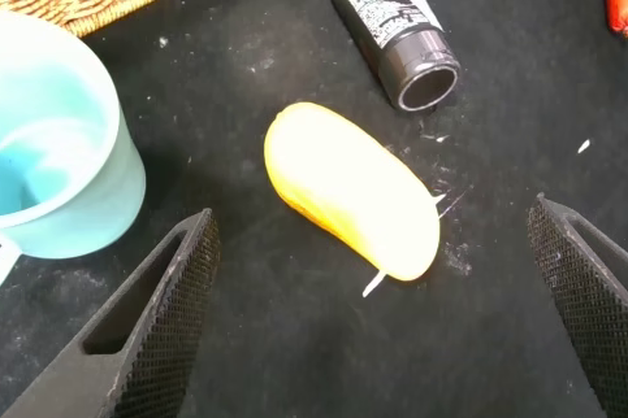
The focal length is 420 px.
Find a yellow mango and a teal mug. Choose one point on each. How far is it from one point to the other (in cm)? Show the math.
Yellow mango: at (340, 179), depth: about 22.2 cm
Teal mug: at (39, 173), depth: about 22.3 cm
Offset across the image: about 16.1 cm
Depth offset = 22.3 - 22.2 = 0.1 cm
Total distance = sqrt(offset across the image^2 + depth offset^2) = sqrt(16.1^2 + 0.1^2) = 16.1 cm
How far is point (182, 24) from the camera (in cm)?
26.7
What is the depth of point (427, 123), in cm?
29.9
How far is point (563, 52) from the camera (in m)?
0.352
